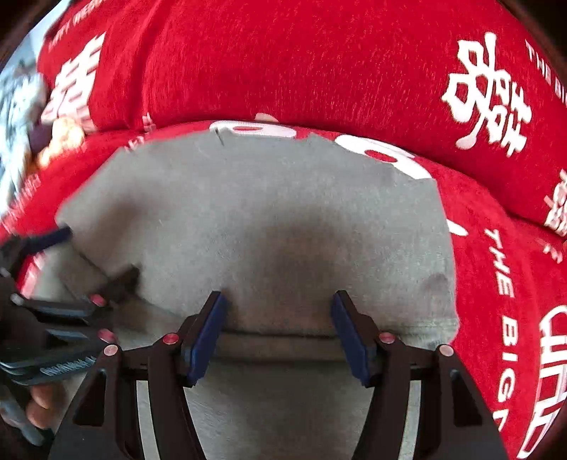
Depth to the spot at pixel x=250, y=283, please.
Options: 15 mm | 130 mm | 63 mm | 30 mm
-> 130 mm
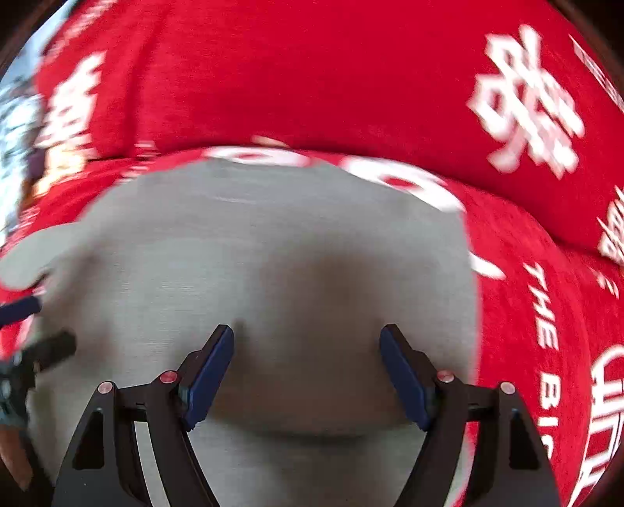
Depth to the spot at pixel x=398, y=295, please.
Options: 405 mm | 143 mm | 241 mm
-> 143 mm
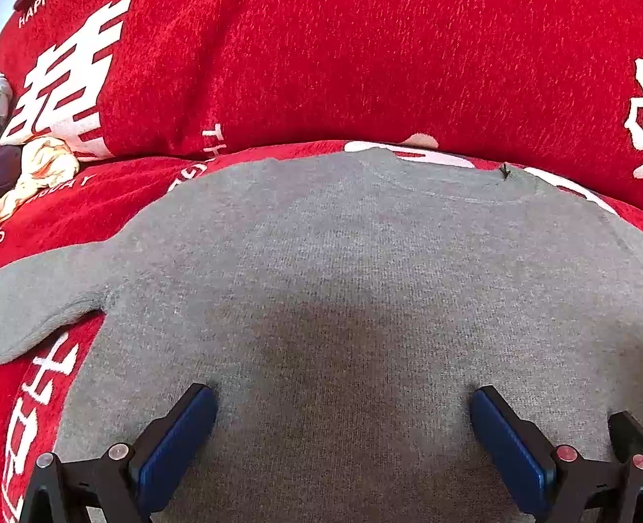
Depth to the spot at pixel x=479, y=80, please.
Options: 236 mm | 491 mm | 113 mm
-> 236 mm
